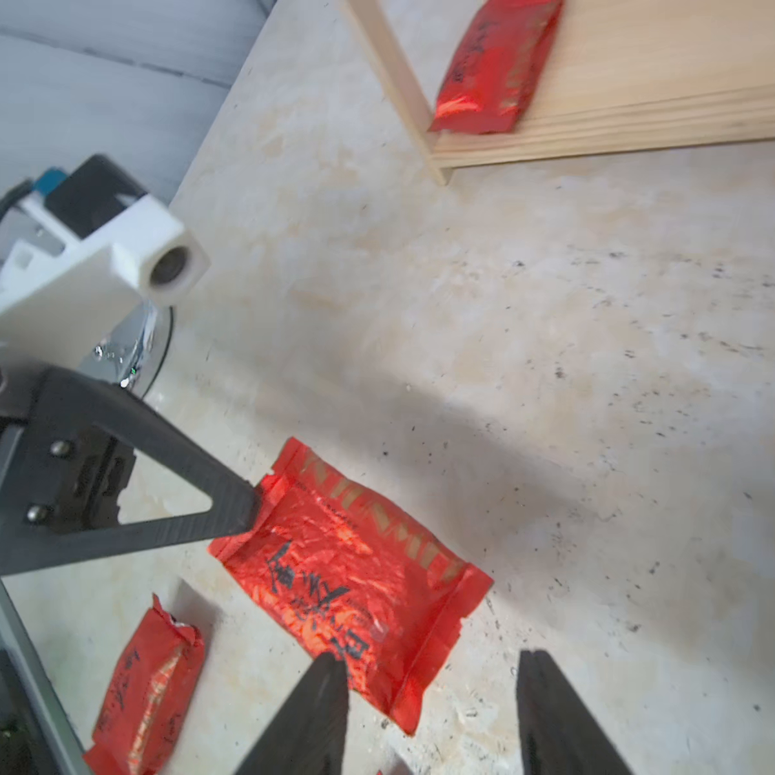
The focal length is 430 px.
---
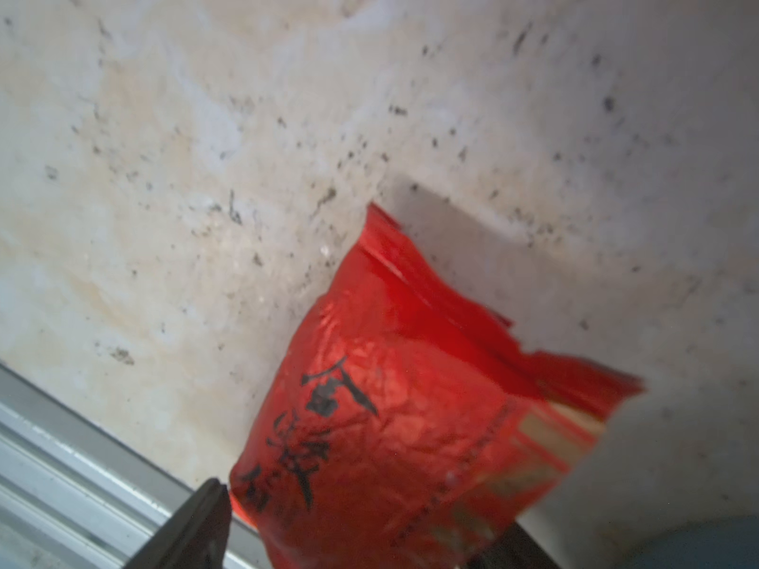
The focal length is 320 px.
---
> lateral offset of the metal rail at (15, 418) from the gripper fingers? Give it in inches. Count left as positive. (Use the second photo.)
4.9
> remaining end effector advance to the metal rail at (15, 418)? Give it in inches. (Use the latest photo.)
1.0
